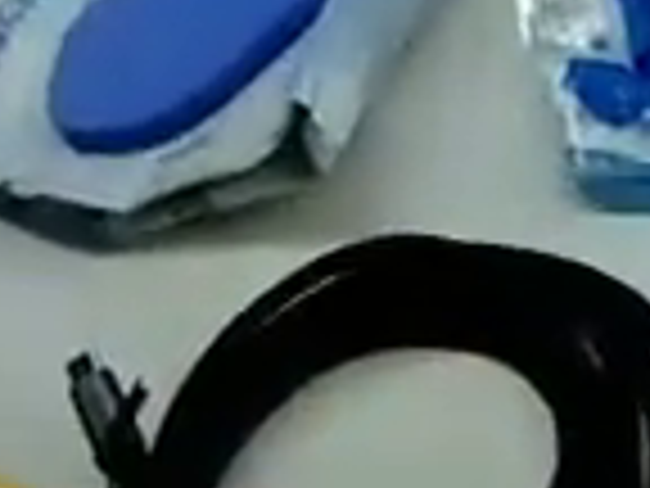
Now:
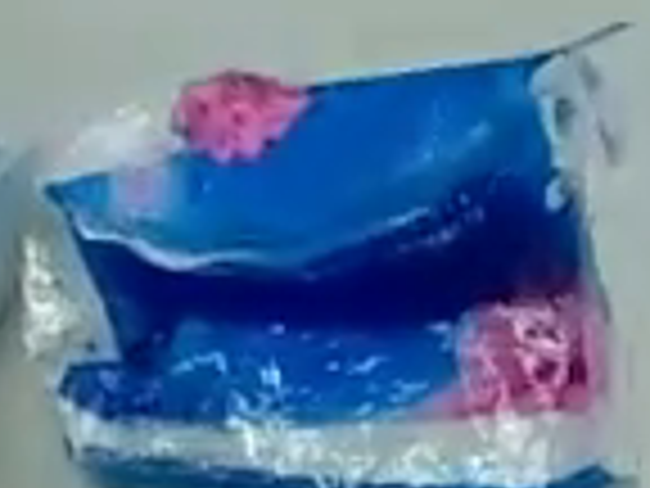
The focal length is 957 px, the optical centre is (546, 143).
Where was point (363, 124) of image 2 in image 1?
out of view
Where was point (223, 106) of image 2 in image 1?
out of view
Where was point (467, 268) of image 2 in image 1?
out of view
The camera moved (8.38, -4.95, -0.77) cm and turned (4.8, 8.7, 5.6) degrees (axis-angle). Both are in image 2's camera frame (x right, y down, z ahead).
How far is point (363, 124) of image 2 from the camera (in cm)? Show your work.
Match in image 1: out of view, so can't triangulate
Depth by eye ~ 23.3 cm
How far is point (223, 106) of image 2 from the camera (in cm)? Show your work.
Match in image 1: out of view, so can't triangulate
Depth by eye ~ 24.4 cm
